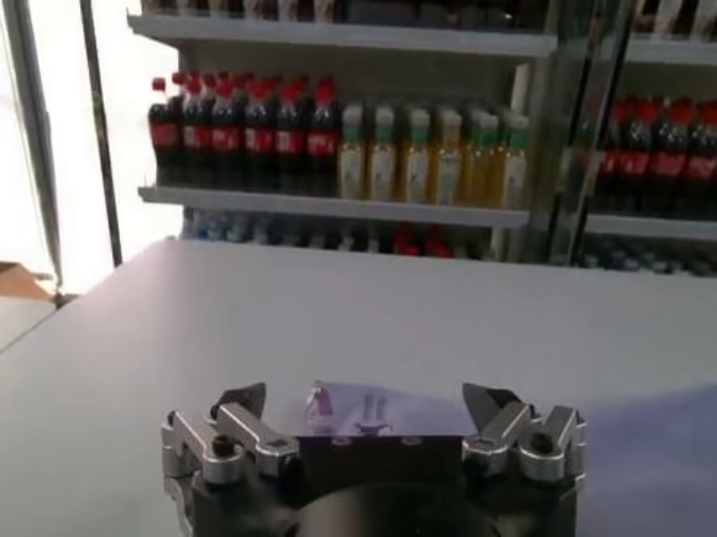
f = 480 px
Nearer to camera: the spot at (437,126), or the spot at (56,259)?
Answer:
spot at (437,126)
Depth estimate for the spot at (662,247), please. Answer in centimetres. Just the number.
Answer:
136
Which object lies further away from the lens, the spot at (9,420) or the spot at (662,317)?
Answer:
spot at (662,317)
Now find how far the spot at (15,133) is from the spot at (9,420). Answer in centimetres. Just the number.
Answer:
189
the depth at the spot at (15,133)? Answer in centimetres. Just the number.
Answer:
174
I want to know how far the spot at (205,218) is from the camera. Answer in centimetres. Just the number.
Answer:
136
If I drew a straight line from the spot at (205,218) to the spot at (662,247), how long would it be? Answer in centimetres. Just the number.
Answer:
128
